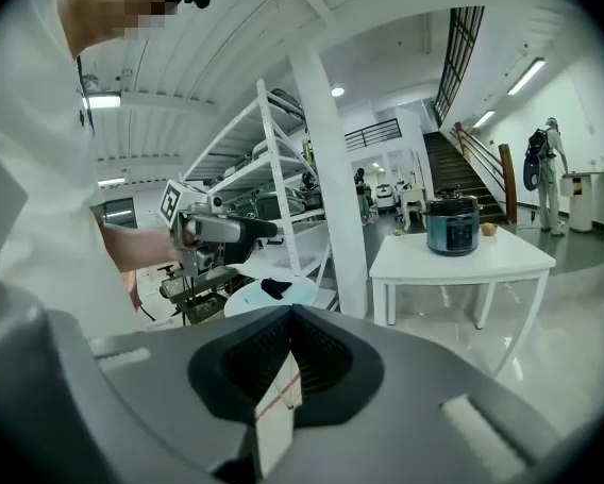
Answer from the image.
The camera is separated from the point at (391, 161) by 18 ft.
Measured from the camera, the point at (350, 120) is 18 ft away.
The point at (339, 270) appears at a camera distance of 4 ft.
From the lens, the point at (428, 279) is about 2 ft away.
